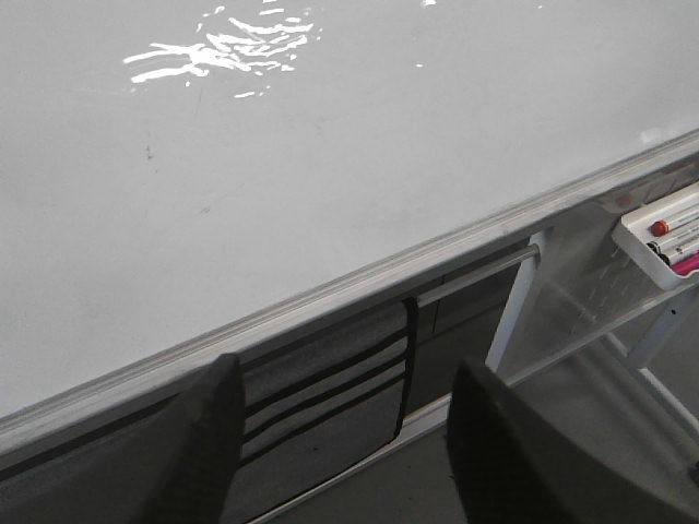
1. How far would I have to move to get from the whiteboard at (329, 143) to the spot at (284, 280) in a straight line, in centimeters? Just the number.
8.5
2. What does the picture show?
A large, glossy whiteboard with a metal frame fills the upper part of the view, with a small white tray of markers at the right and dark gripper fingers at the bottom.
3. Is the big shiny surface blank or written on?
Blank, apart from small specks
4. How far does the spot at (424, 405) lie from the point of view of this shot, in centimeters? Just the number.
68.7
5. How far from the camera would you say the whiteboard at (329, 143) is, in centimeters? Just the number.
31.4
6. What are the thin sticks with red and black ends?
Markers
